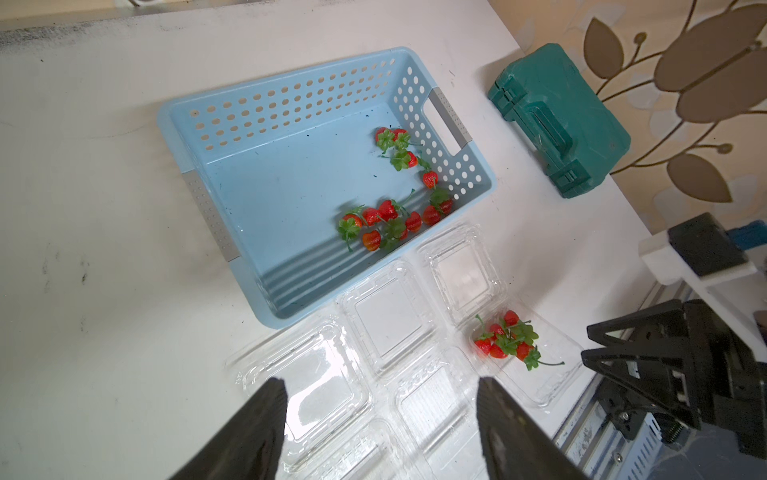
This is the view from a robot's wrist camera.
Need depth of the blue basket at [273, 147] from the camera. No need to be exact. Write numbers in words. Thirty-four centimetres.
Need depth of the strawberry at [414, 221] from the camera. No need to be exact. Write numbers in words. Thirty-five centimetres.
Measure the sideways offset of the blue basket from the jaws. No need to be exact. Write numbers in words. Fourteen centimetres left.
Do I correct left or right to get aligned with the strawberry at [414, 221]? Right.
